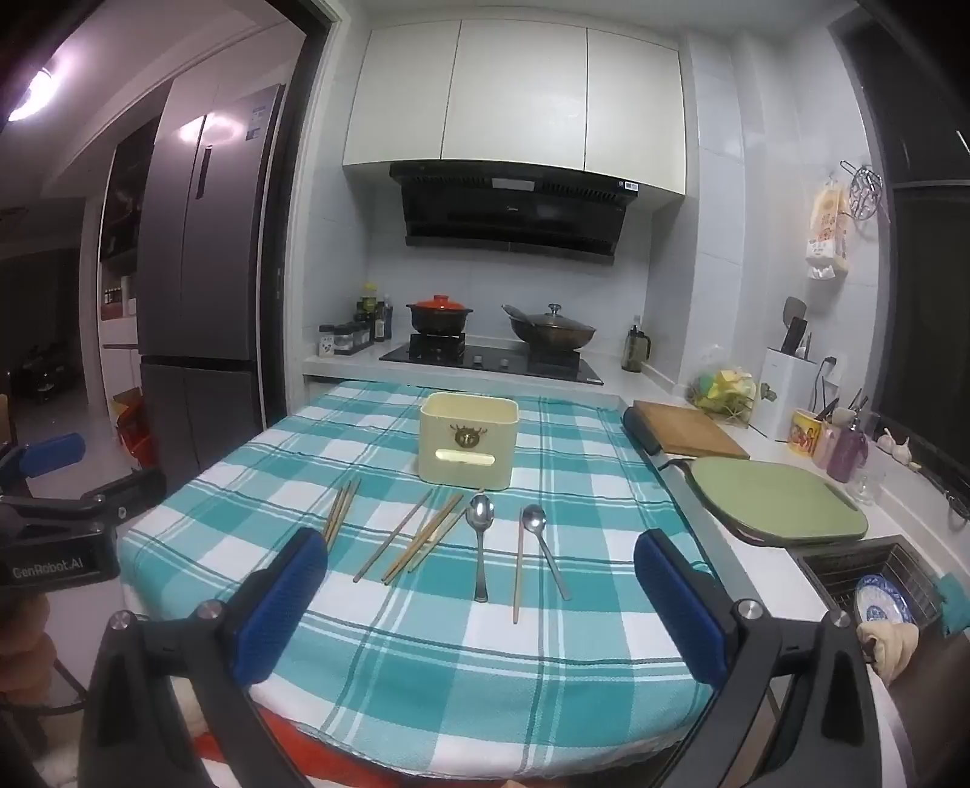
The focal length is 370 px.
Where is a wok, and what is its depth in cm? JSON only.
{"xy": [544, 332], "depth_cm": 121.9}
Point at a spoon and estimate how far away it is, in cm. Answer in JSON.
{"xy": [533, 518], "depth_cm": 53.0}
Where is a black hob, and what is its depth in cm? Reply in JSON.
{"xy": [439, 351], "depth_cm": 134.5}
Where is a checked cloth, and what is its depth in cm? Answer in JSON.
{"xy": [412, 677], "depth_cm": 28.1}
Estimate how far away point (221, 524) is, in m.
0.432
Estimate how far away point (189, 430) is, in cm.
125.5
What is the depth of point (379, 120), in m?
1.013
